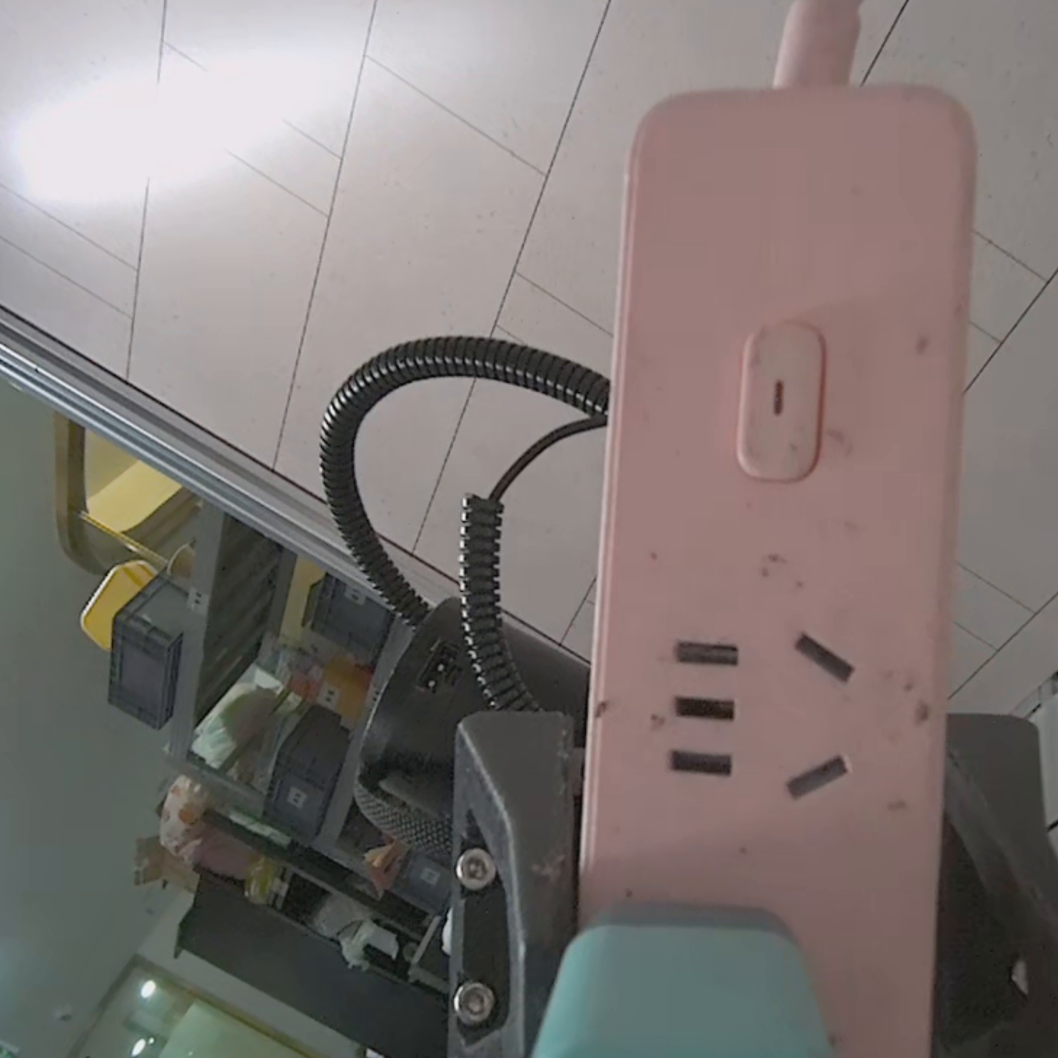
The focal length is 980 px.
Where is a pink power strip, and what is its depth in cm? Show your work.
Position in the image: (785, 412)
Edges: (596, 616), (947, 634)
Size in pixels = √((947 − 596)² + (634 − 616)²) = 351 px
Real size ≈ 3.8 cm
Depth = focal length × real size / size in pixels = 980 × 3.8 / 351 = 10.6 cm
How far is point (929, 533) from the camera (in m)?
0.104
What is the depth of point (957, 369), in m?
0.104
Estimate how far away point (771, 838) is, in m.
0.105
